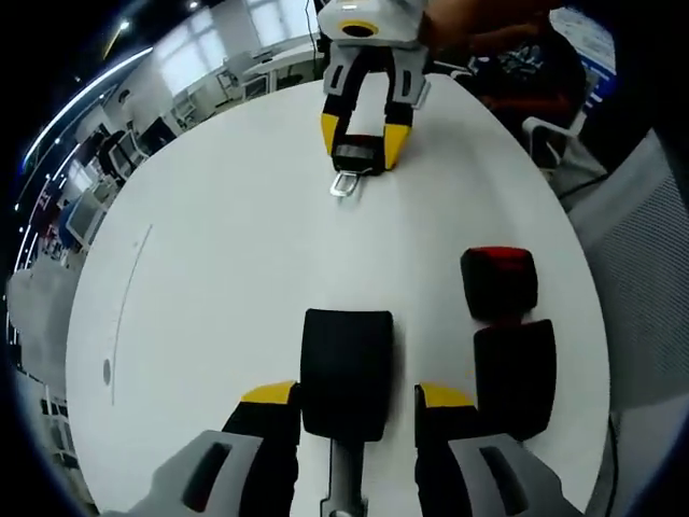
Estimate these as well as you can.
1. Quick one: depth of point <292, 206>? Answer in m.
0.203 m
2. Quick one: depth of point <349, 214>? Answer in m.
0.189 m
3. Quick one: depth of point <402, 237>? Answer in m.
0.172 m
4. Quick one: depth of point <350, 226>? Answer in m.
0.183 m
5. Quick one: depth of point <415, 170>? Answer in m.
0.205 m
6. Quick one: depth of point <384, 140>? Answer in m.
0.185 m
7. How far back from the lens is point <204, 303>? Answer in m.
0.171 m
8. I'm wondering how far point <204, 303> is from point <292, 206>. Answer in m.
0.121 m
